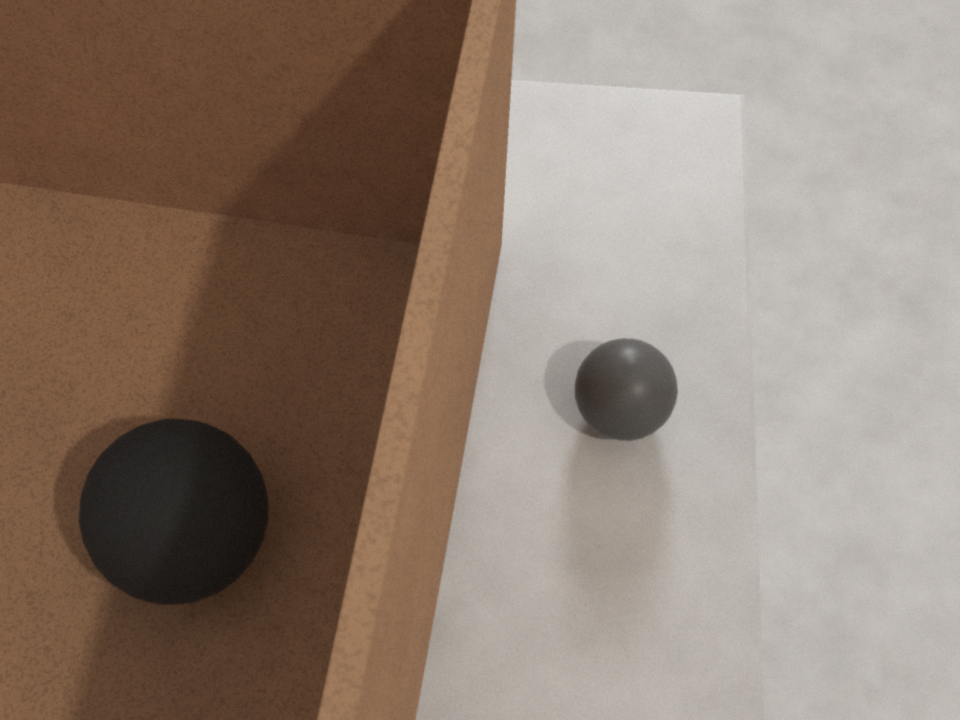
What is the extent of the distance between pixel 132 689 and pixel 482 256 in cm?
17.2

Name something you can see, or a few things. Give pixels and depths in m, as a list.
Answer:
- ball (626, 389): 0.416 m

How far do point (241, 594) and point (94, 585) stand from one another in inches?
1.87

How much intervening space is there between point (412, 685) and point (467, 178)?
152mm

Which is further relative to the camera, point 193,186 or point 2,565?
point 193,186

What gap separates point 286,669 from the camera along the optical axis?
0.40m

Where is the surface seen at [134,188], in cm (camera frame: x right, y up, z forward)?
(-12.7, 6.3, 47.2)

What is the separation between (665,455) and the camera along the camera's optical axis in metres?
0.44

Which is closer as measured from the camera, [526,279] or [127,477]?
[127,477]

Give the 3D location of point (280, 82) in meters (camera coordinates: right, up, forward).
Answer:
(-0.062, 0.087, 0.403)

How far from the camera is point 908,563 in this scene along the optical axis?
1134 millimetres

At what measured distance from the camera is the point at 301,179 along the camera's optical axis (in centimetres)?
44.9

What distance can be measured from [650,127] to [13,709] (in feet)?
1.01

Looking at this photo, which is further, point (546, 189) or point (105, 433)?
point (546, 189)

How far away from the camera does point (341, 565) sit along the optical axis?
419 millimetres

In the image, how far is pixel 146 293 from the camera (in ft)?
1.52

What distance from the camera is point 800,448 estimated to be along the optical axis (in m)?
1.18

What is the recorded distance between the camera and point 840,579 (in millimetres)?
1126
